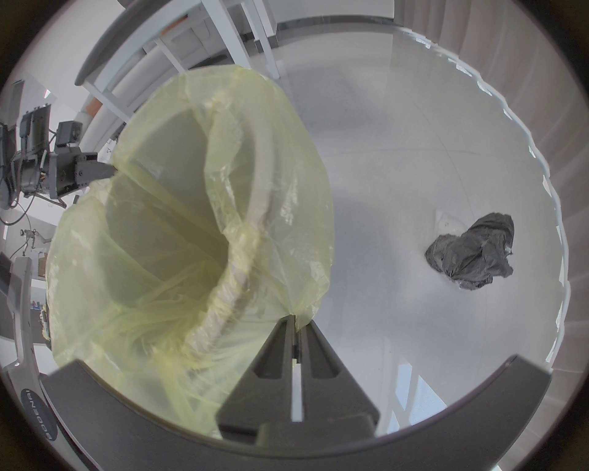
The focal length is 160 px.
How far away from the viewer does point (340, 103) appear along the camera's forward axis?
1.206 feet

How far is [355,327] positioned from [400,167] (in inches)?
13.19

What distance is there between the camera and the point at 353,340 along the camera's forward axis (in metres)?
0.24

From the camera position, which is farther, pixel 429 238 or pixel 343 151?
pixel 343 151

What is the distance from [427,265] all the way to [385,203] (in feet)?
0.47

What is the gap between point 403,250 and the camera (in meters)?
0.25

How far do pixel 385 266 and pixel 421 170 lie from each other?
23.1cm

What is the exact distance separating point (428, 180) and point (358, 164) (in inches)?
6.32

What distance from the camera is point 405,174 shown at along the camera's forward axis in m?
0.28

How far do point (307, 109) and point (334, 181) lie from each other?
10.75 inches

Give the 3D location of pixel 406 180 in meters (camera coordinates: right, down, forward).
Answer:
(0.233, -0.116, 0.278)

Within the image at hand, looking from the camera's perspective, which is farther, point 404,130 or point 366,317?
point 404,130

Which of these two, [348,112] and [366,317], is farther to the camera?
[348,112]

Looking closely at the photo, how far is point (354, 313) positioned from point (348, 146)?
13.78 inches

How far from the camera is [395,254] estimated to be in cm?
25.6

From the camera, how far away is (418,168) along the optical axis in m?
0.28

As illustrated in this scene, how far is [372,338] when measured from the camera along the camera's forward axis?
233 millimetres

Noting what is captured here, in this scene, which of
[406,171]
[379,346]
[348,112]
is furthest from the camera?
[348,112]

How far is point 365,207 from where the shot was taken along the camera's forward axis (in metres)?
0.29

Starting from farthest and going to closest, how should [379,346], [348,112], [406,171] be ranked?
1. [348,112]
2. [406,171]
3. [379,346]

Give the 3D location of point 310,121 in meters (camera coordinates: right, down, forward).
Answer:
(0.043, -0.308, 0.371)

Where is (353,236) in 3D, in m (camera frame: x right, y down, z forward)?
(0.108, 0.001, 0.281)

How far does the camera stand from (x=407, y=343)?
214 mm
